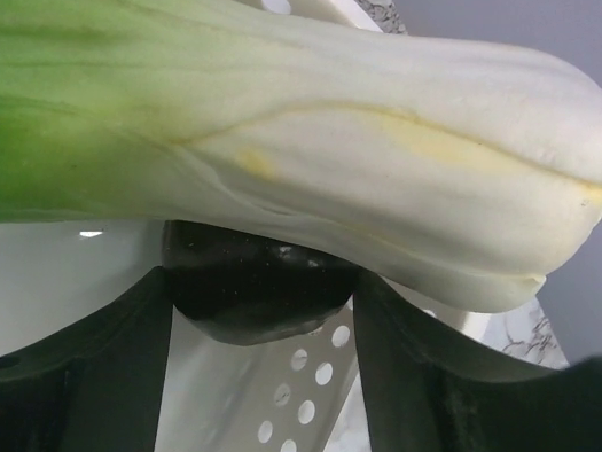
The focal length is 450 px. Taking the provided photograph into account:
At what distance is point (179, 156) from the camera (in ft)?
0.325

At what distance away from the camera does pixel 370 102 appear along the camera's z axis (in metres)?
0.105

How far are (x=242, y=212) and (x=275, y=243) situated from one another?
0.050 feet

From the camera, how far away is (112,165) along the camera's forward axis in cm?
9.7

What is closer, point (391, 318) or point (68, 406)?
point (68, 406)

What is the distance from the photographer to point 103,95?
0.309ft

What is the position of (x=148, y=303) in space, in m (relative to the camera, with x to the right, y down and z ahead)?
(-0.037, 0.019, 0.109)

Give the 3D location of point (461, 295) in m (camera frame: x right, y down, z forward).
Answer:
(0.042, 0.018, 0.119)

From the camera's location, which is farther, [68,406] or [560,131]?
[560,131]

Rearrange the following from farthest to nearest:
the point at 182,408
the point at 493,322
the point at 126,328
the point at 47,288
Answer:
the point at 493,322 > the point at 182,408 > the point at 47,288 > the point at 126,328

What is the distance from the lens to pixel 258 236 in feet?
0.396

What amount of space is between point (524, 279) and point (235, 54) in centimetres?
9.1

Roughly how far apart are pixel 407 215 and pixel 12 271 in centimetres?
12.6

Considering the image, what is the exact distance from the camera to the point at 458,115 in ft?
0.342

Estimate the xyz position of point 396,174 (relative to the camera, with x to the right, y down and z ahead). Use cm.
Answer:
(2.1, -1.2, 10.3)

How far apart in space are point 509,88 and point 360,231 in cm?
4.9

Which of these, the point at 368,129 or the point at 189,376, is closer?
the point at 368,129

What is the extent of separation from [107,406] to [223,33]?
0.084 m

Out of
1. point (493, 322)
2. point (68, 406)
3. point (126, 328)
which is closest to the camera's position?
point (68, 406)

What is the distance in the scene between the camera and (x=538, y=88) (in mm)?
108

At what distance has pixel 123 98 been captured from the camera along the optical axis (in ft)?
0.312

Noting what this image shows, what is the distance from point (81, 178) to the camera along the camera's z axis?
0.314 feet
